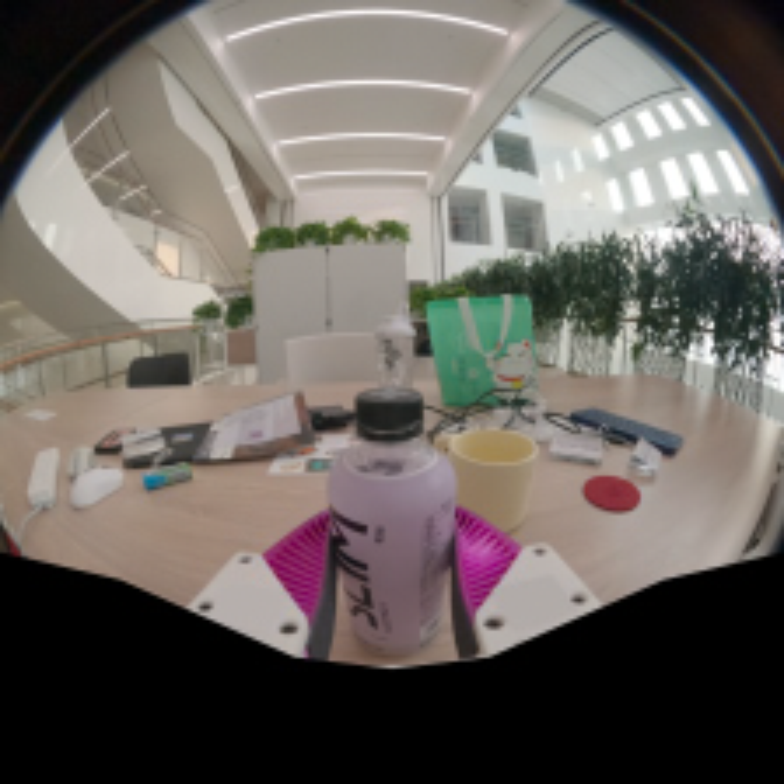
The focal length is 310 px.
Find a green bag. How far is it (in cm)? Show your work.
Location: (481, 344)
Edges: (477, 297), (486, 391)
Size in the image = √((486 − 477)² + (391 − 297)²) = 94 px
Actual size ≈ 21.7 cm
Depth = focal length × actual size ÷ size in the image = 310 × 21.7 ÷ 94 = 71.6 cm
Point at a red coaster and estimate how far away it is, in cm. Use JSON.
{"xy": [614, 495], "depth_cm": 29.6}
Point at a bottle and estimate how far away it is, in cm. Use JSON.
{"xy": [393, 495], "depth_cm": 10.0}
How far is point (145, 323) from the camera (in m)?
3.01
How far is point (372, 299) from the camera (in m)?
2.94
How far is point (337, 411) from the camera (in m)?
0.61
